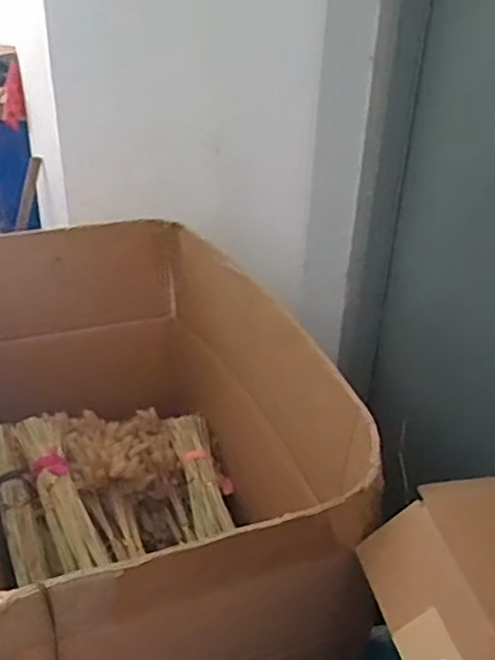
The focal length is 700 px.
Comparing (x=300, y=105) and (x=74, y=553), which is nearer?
(x=74, y=553)

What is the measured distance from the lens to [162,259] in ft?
4.146

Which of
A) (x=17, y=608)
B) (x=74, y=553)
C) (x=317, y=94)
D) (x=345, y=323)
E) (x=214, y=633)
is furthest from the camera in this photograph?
(x=345, y=323)

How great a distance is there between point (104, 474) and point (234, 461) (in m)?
0.230

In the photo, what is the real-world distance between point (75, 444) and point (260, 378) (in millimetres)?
349

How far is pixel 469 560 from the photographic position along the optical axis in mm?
587

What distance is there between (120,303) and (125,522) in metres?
0.400

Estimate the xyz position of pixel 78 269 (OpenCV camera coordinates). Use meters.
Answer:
(-0.293, -0.101, 1.242)

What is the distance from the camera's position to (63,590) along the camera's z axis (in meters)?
0.548

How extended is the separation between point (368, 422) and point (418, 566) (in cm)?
17.7

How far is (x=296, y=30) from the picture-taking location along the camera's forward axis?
1.079m

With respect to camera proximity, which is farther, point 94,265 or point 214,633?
point 94,265

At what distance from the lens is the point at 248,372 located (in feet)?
3.598

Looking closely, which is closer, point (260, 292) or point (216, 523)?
point (260, 292)

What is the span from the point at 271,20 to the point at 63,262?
505 mm

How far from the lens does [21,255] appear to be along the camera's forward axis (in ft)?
3.964

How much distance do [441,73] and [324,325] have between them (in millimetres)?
435

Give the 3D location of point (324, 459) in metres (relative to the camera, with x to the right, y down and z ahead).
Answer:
(0.101, 0.169, 0.899)

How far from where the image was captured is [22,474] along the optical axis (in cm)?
113.8

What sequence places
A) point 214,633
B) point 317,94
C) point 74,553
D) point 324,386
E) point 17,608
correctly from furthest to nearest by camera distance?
point 317,94
point 74,553
point 324,386
point 214,633
point 17,608

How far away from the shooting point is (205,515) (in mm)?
1139

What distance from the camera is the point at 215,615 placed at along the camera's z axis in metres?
0.639

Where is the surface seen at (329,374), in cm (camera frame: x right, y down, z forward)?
(9.9, 5.5, 84.6)
